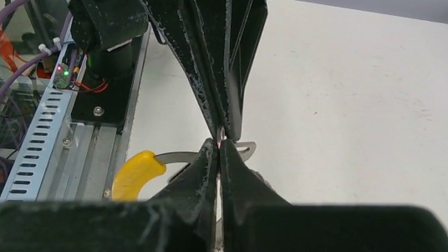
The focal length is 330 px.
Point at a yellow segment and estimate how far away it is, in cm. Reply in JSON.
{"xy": [140, 168], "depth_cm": 17.8}
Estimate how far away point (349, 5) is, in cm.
76.1
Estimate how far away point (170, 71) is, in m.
0.51
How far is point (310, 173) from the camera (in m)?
0.44
